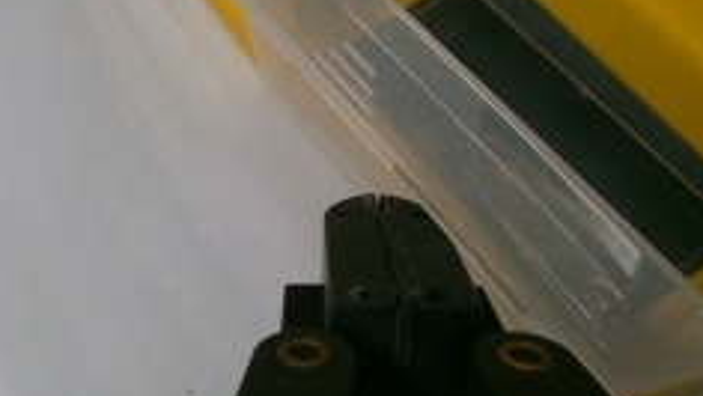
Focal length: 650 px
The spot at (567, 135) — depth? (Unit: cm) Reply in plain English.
From the viewpoint of this photo, the spot at (567, 135) is 18.5 centimeters away.
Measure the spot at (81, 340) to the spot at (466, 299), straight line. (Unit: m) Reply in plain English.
The 3D distance between the spot at (81, 340) and the spot at (466, 299) comes to 0.134 meters.
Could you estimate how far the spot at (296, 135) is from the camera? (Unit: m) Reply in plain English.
The z-distance from the camera to the spot at (296, 135) is 0.201 meters.
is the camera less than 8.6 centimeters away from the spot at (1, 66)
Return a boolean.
False
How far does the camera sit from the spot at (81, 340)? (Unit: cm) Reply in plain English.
In this image, the depth of the spot at (81, 340) is roughly 17.7 centimeters.
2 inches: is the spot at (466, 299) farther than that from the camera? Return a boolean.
True
